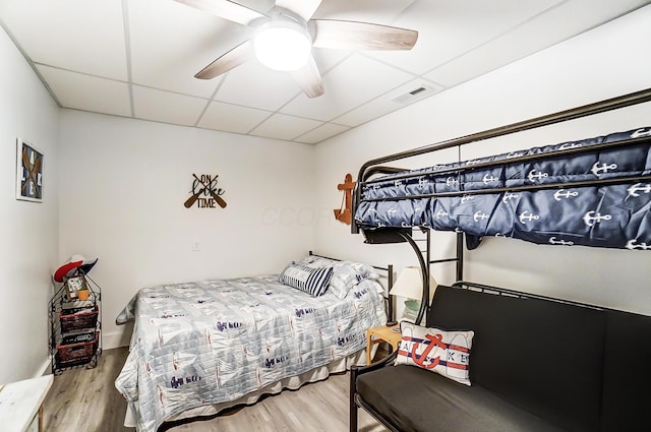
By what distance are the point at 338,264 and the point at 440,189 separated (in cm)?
201

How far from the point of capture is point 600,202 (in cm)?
107

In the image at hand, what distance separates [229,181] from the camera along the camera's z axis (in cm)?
404

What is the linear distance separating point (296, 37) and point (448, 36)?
38.7 inches

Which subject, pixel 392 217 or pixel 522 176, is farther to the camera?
pixel 392 217

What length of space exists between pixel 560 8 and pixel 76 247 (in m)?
4.37

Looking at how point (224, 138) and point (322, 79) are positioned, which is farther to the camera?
point (224, 138)

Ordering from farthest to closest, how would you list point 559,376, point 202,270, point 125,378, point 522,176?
point 202,270, point 125,378, point 559,376, point 522,176

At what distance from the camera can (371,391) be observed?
183 cm

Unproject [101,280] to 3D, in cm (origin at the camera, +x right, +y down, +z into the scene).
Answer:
(-238, 68, 334)

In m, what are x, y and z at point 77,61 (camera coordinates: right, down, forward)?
(-1.75, -1.09, 2.23)

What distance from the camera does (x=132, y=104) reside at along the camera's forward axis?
305cm

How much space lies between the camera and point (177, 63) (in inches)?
88.3

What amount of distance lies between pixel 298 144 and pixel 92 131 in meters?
2.42

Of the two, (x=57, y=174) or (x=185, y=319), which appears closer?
(x=185, y=319)

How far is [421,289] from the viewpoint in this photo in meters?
2.49

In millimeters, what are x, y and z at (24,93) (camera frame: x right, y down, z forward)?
(-2106, -862, 2205)

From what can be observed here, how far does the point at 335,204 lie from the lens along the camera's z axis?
164 inches

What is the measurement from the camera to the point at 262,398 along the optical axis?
8.27ft

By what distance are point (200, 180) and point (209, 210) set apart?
39cm

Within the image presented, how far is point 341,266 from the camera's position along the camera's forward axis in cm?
341

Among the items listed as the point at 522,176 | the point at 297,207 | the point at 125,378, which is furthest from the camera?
the point at 297,207

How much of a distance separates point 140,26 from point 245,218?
8.46ft
